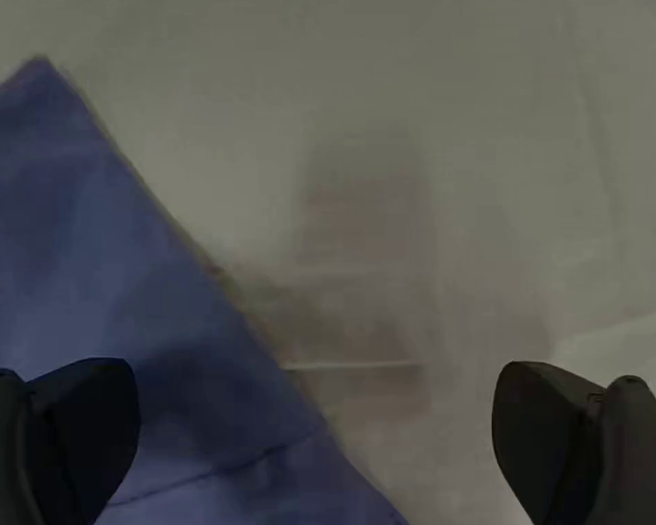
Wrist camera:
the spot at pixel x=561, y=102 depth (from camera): 18.9 cm.
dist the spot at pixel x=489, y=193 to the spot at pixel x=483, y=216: 1.2 cm.
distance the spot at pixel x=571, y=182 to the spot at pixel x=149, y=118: 20.8 cm.
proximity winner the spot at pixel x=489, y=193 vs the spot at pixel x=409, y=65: The spot at pixel x=489, y=193.
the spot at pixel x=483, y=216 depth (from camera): 15.6 cm.
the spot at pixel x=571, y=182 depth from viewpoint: 16.7 cm.
